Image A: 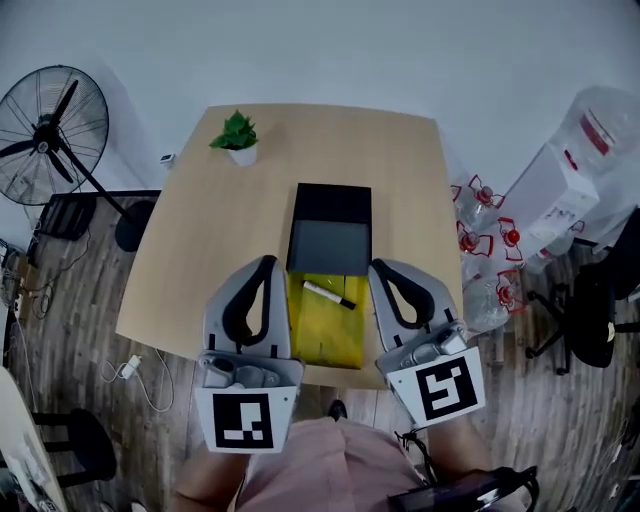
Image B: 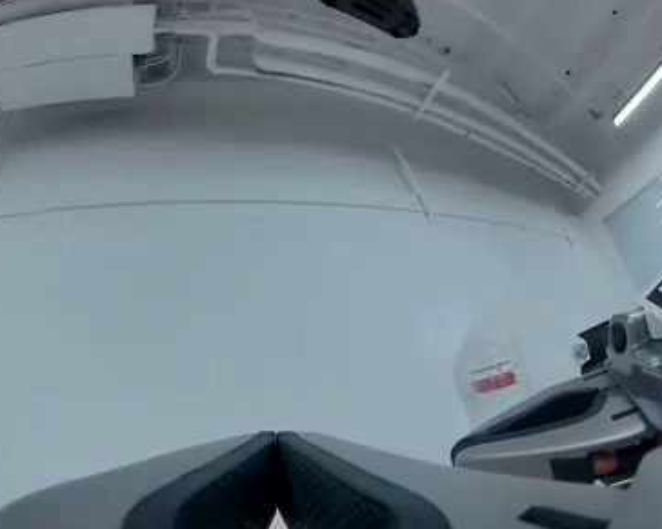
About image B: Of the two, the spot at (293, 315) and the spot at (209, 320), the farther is the spot at (293, 315).
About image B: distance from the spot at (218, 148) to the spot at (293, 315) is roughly 99cm
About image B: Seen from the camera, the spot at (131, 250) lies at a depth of 86cm.
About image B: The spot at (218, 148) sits 133cm from the camera.
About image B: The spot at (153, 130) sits 125cm from the camera.
